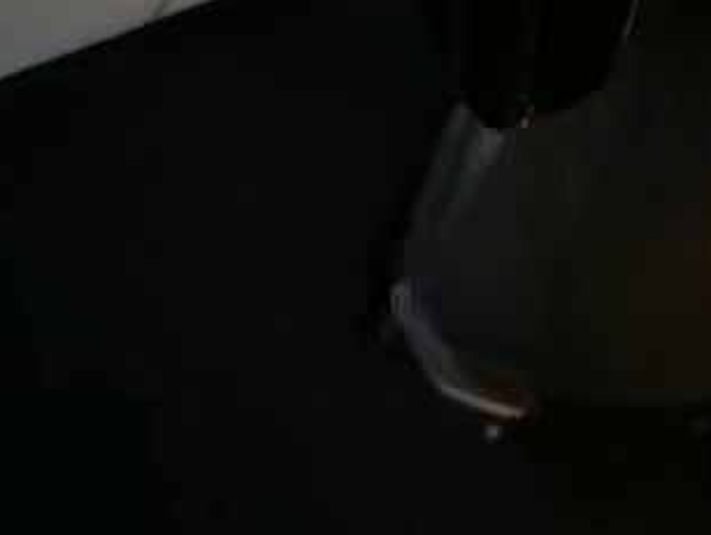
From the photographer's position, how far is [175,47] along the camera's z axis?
1.985ft

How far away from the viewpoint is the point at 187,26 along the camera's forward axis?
0.606 m

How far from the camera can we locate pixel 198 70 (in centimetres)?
60.5

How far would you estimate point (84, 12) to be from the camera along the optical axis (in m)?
0.608

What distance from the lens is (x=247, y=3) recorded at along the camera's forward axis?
23.99 inches
